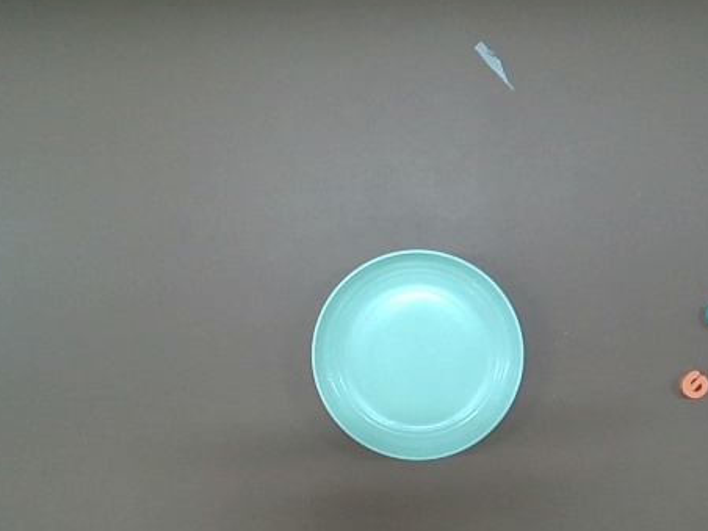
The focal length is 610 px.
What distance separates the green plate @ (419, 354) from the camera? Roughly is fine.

approximately 58 cm

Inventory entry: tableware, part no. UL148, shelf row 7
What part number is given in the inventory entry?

The part number is UL148.

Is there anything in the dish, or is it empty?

The dish is empty.

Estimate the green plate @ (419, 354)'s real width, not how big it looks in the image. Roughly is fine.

approximately 20 cm

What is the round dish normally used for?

Serving or holding food

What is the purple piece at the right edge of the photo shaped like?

It's orange, not purple, and looks like a 6 or a G

